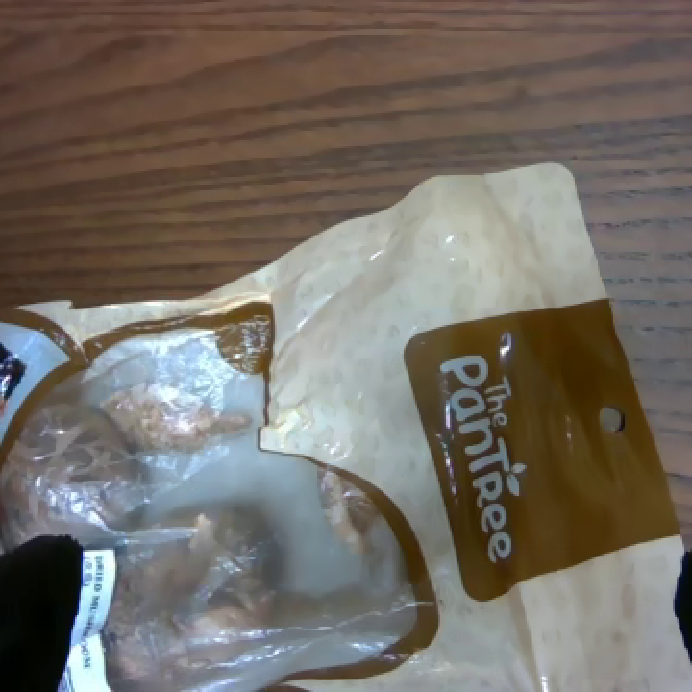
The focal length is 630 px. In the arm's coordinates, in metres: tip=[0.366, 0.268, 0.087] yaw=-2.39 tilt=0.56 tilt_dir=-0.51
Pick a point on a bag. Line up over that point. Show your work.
Bag: pixel (335, 450)
Spot straight below the gripper: (432, 506)
Offset right in the image ≈ -0.026 m
Offset up in the image ≈ 0.013 m
Image right, in the arm's axes = (cos(yaw), sin(yaw)) = (cos(-2.39), sin(-2.39)) = (-0.731, -0.683)
Image up, in the arm's axes = (-sin(yaw), cos(yaw)) = (0.683, -0.731)
Move = offset right · image right + offset up · image up = -0.026 · (-0.731, -0.683) + 0.013 · (0.683, -0.731) = (0.028, 0.008) m
Target = tip + move = (0.366, 0.268) + (0.028, 0.008) = (0.394, 0.276) m
Length of the move = √(0.028² + 0.008²) = 0.029 m
Lined up before moving (within 0.02 m)? 0.029 ≥ 0.02, so no
